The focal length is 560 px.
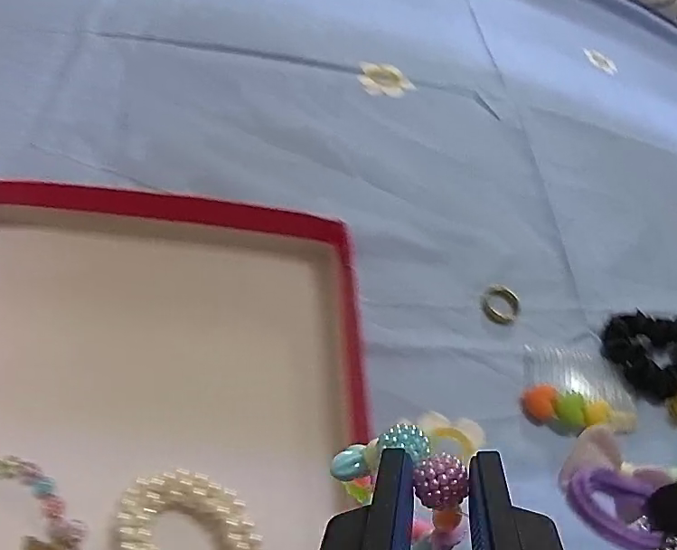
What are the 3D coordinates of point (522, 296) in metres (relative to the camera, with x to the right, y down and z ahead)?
(0.115, 0.013, 0.337)

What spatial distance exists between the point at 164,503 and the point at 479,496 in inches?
6.24

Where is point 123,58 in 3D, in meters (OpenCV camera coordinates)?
(-0.166, -0.162, 0.376)

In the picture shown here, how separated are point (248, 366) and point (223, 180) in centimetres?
12.4

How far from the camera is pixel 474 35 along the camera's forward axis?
535 millimetres

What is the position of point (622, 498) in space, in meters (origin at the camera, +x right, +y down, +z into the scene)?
(0.105, 0.084, 0.177)

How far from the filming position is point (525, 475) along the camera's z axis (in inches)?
10.29

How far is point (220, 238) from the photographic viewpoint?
30.1cm

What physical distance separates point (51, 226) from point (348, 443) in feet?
0.65

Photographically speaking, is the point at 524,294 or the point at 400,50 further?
the point at 400,50

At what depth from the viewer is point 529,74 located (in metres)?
0.52

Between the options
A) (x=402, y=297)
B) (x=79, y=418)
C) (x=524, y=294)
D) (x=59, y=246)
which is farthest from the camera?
(x=524, y=294)

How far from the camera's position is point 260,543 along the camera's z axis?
0.20 metres

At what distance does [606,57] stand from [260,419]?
636 mm

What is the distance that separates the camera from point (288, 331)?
0.922ft

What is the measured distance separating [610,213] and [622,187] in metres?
0.05

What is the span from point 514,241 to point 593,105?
0.27 metres

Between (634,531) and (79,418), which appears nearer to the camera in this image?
(634,531)

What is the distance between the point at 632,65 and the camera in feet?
2.10

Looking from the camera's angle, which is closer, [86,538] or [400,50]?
[86,538]

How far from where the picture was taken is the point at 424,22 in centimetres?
52.1

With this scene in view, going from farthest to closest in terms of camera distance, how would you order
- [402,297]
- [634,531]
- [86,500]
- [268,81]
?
[268,81] → [402,297] → [86,500] → [634,531]

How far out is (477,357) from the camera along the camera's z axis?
0.30 m
